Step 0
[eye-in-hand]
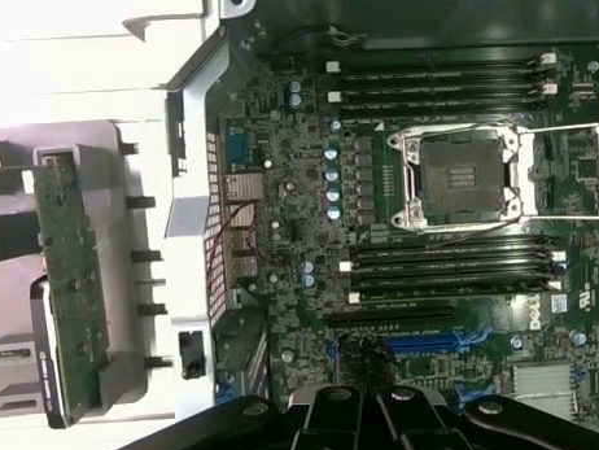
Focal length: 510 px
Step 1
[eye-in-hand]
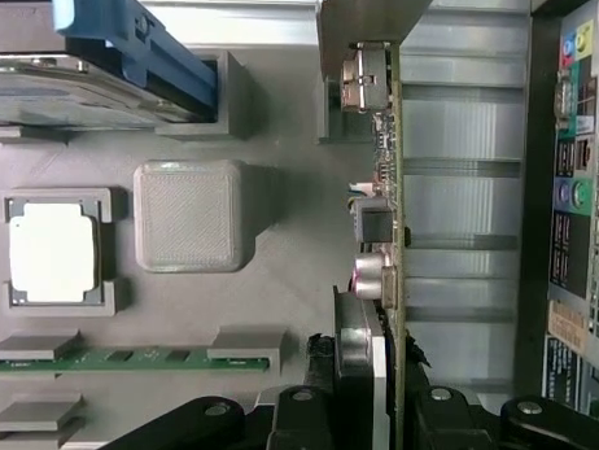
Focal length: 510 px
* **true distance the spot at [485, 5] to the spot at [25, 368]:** 11.6 inches
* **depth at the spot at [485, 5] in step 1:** 10.0 inches
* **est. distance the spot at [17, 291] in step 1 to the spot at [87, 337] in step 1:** 1.7 inches
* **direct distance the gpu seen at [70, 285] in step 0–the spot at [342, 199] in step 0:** 7.2 inches
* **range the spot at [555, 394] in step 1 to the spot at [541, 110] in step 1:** 5.7 inches
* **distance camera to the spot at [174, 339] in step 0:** 8.6 inches
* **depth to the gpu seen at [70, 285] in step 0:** 12.8 inches
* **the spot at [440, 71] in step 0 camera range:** 13.6 inches
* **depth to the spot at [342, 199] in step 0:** 14.0 inches
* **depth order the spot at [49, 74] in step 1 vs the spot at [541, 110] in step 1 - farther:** the spot at [541, 110] in step 1
